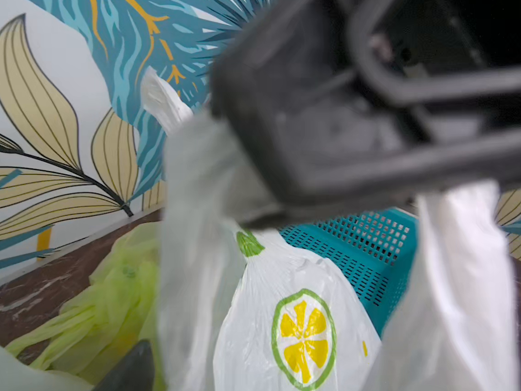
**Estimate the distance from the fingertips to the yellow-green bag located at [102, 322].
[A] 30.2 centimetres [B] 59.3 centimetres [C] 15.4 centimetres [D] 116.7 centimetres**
A

